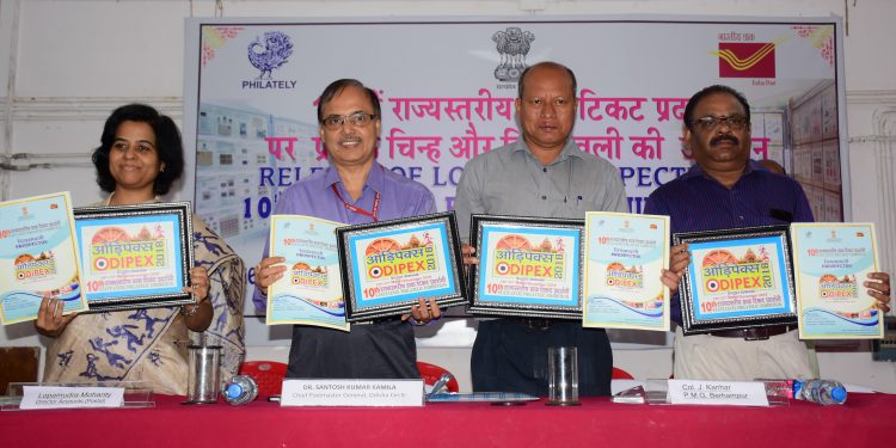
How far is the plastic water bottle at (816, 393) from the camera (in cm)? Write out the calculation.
Endpoints: (792, 388), (847, 395)
Physical size ≈ 17.6 cm
Apparent size = √((847 − 792)² + (395 − 388)²) = 55 px
Focal length ≈ 790 px
Distance from the camera = focal length × physical size / apparent size = 790 × 17.6 / 55 = 252.8 cm
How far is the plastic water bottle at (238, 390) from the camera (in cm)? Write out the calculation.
Endpoints: (223, 390), (258, 390)
Physical size ≈ 11.1 cm
Apparent size = 258 − 223 = 35 px
Distance from the camera = focal length × physical size / apparent size = 790 × 11.1 / 35 = 250.5 cm
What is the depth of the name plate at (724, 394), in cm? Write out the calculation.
Endpoints: (667, 391), (766, 394)
Physical size ≈ 30.5 cm
Apparent size = √((766 − 667)² + (394 − 391)²) = 99 px
Distance from the camera = focal length × physical size / apparent size = 790 × 30.5 / 99 = 243.4 cm
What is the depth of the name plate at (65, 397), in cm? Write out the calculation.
Endpoints: (21, 397), (124, 397)
Physical size ≈ 31.4 cm
Apparent size = 124 − 21 = 103 px
Distance from the camera = focal length × physical size / apparent size = 790 × 31.4 / 103 = 240.8 cm
